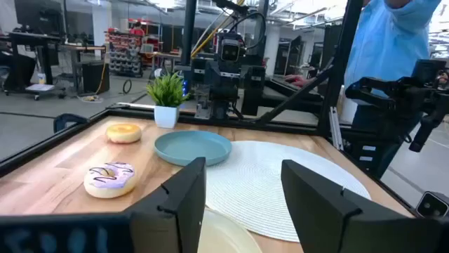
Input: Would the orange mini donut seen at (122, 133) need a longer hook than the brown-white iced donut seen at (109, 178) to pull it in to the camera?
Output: yes
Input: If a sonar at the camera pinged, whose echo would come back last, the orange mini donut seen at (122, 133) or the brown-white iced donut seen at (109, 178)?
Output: the orange mini donut
